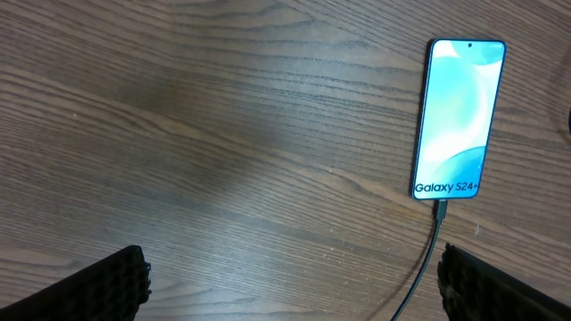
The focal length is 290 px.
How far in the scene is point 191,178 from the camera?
0.27 meters

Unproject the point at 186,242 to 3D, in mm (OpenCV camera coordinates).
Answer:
(-100, 81, 288)

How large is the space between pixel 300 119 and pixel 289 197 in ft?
0.26

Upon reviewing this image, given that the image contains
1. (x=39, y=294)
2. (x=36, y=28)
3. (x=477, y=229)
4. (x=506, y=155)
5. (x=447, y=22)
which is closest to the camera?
(x=39, y=294)

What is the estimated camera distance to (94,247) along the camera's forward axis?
278mm

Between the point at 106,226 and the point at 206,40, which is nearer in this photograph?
the point at 206,40

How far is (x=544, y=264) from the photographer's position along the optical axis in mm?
357

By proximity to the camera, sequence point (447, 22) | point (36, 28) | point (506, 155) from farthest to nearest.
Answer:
point (506, 155) > point (447, 22) > point (36, 28)

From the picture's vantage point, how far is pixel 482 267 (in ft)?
0.25

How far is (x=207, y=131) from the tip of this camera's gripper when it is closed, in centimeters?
19.2

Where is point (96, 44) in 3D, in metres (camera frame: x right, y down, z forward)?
(-0.155, -0.096, 0.234)

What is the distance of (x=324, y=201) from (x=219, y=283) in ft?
0.47

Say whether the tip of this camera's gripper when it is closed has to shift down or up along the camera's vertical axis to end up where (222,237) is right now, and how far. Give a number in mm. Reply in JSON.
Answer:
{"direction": "down", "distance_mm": 44}

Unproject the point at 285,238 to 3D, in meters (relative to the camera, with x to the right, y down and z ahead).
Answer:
(0.000, 0.081, 0.301)

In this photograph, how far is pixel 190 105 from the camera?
256 mm

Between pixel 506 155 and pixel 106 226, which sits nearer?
pixel 106 226

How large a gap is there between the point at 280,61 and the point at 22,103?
21.9 centimetres

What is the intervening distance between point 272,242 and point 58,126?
0.725 ft

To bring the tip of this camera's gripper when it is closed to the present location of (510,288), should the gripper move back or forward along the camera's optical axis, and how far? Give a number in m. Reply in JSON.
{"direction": "back", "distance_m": 0.030}

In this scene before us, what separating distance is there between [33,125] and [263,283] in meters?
0.26

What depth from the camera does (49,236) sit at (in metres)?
0.27

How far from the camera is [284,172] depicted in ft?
0.93

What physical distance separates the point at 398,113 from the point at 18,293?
1.346 ft

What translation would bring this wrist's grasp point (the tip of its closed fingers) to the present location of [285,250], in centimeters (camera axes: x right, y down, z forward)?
(0.0, 6.0, 21.0)

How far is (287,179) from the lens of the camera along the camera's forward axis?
285mm

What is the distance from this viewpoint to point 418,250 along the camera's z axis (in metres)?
0.33

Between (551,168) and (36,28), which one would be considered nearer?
(36,28)
